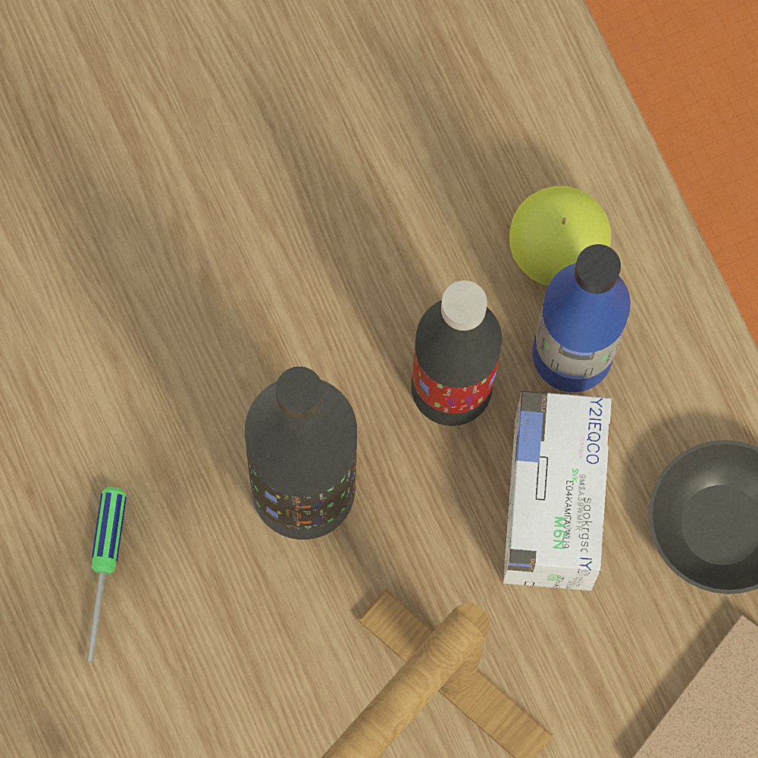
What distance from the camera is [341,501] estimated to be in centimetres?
220.6

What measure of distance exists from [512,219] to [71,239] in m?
0.33

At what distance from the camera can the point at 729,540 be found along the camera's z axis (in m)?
2.28

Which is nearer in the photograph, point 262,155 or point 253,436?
point 253,436

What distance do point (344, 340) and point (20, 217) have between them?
26.0cm

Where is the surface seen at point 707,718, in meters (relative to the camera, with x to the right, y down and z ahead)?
(0.234, 0.242, 2.230)

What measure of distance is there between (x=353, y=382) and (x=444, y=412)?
8.2 centimetres

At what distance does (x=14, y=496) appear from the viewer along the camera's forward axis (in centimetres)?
228.4

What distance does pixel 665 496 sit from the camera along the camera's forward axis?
2.27 meters

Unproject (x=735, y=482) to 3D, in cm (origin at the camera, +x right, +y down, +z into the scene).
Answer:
(26.1, 7.6, 228.9)

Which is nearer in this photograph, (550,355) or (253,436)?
(253,436)

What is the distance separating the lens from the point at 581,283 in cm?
210.0

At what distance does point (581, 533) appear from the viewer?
7.223ft

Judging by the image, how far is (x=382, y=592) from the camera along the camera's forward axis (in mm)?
2261

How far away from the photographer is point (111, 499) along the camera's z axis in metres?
2.27

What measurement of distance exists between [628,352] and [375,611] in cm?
27.1

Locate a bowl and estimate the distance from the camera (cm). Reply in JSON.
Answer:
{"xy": [709, 516], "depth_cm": 228.4}
